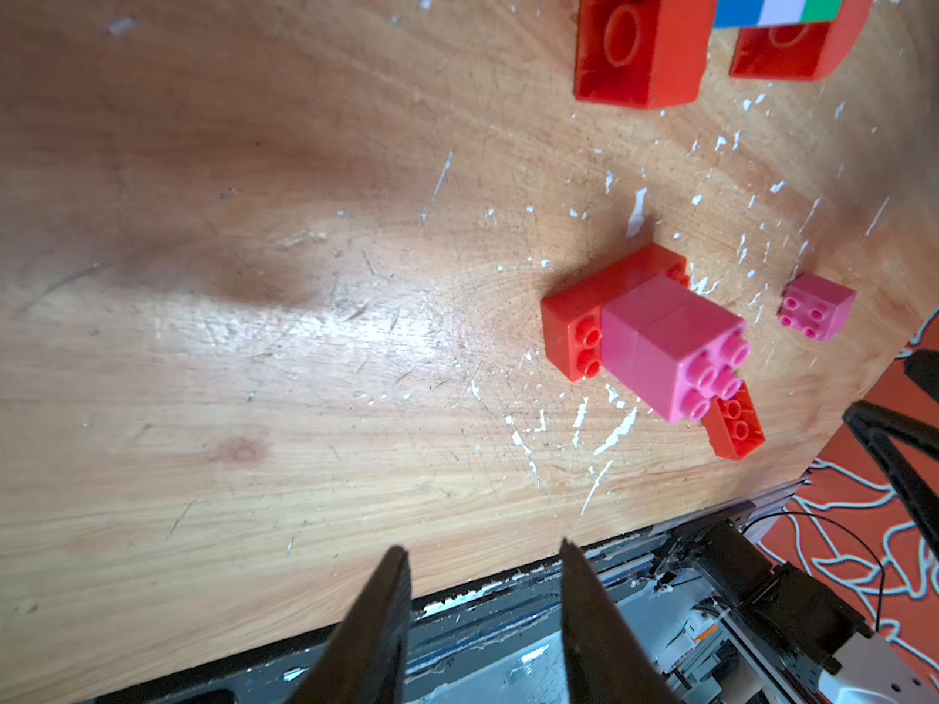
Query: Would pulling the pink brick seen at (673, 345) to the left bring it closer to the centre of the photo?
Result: yes
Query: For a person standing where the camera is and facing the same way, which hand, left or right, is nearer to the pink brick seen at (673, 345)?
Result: right
